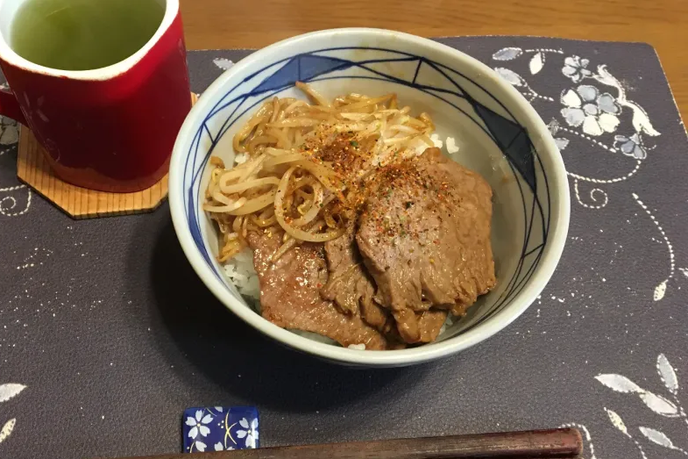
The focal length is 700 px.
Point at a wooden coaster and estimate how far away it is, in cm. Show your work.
Position in the image: (76, 194)
Edge pixels: (17, 168), (157, 206)
Size in pixels = √((157 − 17)² + (206 − 168)²) = 145 px
True size ≈ 7.7 cm
Distance from the camera = focal length × true size ÷ size in pixels = 700 × 7.7 ÷ 145 = 37.2 cm
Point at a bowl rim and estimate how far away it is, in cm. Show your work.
Position in the image: (396, 354)
Edge pixels: (168, 189), (564, 231)
Size in pixels = √((564 − 168)² + (231 − 189)²) = 398 px
True size ≈ 15.2 cm
Distance from the camera = focal length × true size ÷ size in pixels = 700 × 15.2 ÷ 398 = 26.7 cm
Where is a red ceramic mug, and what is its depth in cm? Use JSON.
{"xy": [83, 103], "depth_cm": 30.4}
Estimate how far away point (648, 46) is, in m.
0.429
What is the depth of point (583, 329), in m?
0.331
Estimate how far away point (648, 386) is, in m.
0.319
